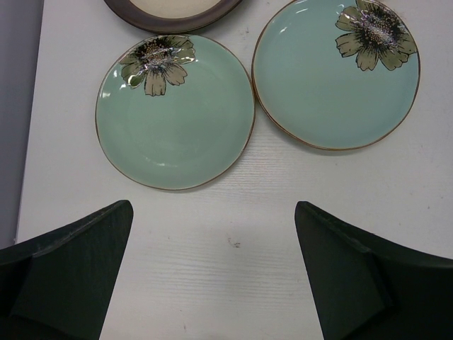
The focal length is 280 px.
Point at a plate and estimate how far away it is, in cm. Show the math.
Location: (335, 67)
Endpoints: (253, 75), (419, 75)
Apparent size = 419 − 253 = 166 px
Actual size ≈ 19.4 cm
Distance = focal length × actual size / apparent size = 280 × 19.4 / 166 = 32.7 cm
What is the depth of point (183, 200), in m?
0.344
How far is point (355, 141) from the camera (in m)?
0.317
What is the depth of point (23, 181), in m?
0.365
